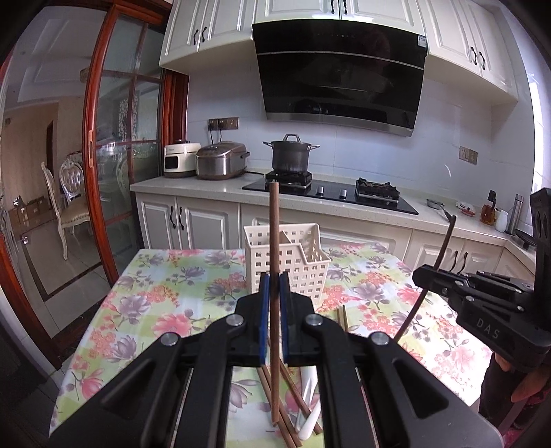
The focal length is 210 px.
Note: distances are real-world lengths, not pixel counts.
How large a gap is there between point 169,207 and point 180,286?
0.764m

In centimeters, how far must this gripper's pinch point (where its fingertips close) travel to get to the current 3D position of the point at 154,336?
30.9

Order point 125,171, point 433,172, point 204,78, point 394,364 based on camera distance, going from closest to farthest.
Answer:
point 394,364 → point 433,172 → point 125,171 → point 204,78

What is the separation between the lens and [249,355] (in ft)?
0.215

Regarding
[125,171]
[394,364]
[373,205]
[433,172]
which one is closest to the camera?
[394,364]

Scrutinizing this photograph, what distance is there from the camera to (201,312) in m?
0.371

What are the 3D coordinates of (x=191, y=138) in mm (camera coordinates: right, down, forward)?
(-667, -714, 1515)

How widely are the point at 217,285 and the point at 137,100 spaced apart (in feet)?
4.880

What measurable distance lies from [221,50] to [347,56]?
0.730 metres

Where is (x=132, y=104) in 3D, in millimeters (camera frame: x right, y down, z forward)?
(-992, -850, 1048)

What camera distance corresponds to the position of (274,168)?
3.477ft

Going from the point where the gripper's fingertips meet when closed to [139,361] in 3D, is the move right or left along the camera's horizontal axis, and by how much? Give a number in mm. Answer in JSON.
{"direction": "left", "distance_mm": 47}

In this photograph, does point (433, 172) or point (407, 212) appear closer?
point (407, 212)

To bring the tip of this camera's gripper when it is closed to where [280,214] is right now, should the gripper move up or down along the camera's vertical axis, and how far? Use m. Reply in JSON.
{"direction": "up", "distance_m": 0.084}

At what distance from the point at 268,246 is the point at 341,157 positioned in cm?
112.3

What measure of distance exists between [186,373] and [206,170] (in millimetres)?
1200

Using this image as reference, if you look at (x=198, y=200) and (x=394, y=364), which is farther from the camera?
(x=198, y=200)

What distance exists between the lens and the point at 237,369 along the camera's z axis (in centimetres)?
26.3

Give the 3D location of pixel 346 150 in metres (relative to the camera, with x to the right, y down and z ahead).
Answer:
(0.455, -0.479, 1.228)

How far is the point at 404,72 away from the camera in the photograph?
0.713m

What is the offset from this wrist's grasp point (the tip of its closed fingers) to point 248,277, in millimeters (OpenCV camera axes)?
(-49, 60, 259)

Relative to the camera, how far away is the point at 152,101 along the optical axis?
122.4 centimetres

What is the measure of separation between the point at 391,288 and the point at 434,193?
1.097 metres

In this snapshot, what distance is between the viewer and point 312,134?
1256 mm

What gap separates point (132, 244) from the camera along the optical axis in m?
1.365

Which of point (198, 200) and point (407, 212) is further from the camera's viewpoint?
point (198, 200)

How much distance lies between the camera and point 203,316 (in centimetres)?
36.3
